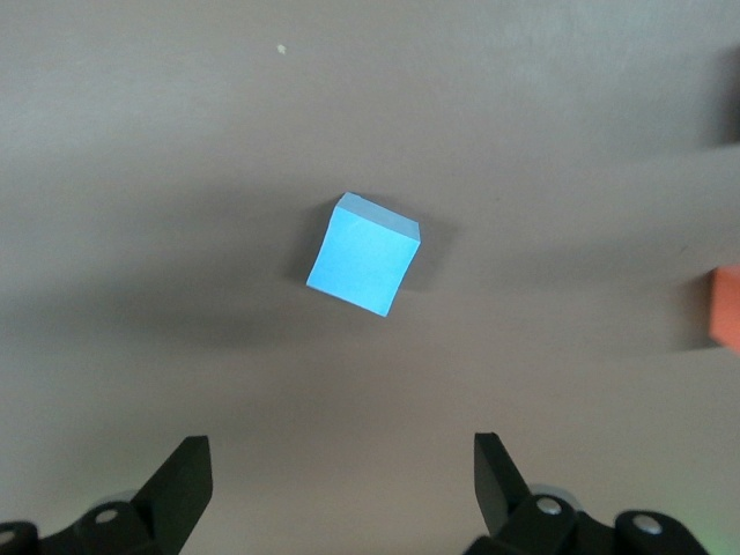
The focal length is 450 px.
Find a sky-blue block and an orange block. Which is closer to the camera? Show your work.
Sky-blue block: at (371, 243), depth ≈ 28.0 cm
Orange block: at (723, 309), depth ≈ 33.8 cm
Depths: 28.0 < 33.8
Closer: sky-blue block
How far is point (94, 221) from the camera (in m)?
0.374
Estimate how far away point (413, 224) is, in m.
0.327
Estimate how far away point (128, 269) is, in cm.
38.7
